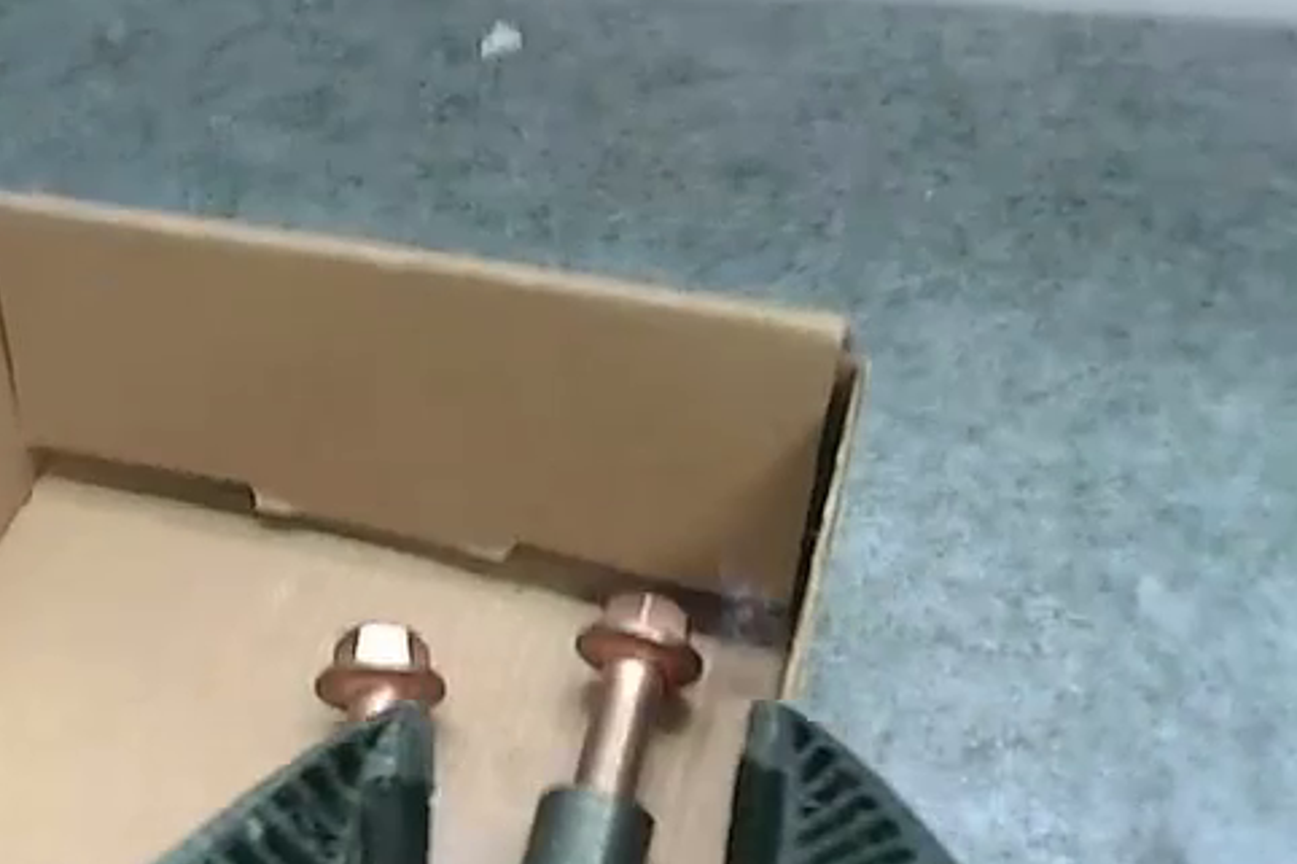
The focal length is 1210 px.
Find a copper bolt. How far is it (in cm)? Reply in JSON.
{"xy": [383, 666], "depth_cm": 18.7}
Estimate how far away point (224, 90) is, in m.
0.31
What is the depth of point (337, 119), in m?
0.30
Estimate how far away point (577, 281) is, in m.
0.18
